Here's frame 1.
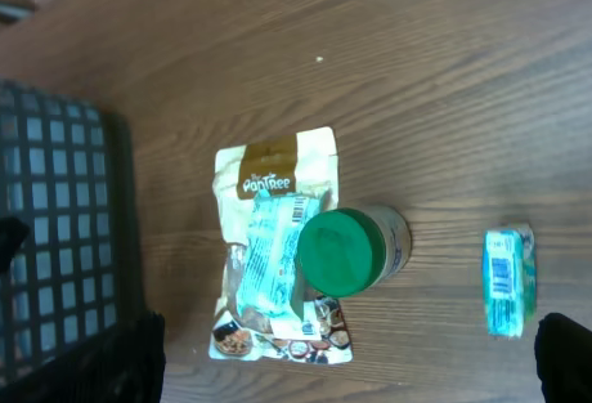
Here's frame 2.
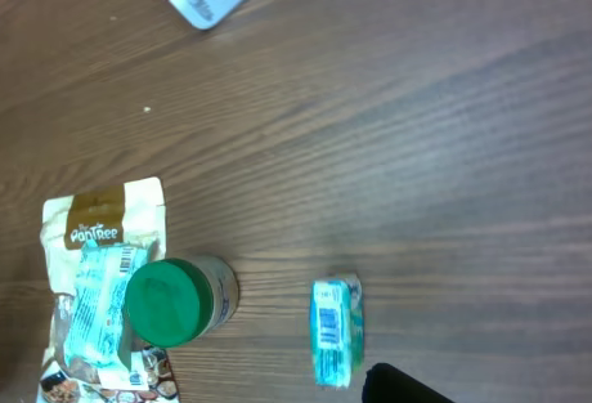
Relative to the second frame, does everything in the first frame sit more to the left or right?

Right

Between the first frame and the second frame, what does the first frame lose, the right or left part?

Right

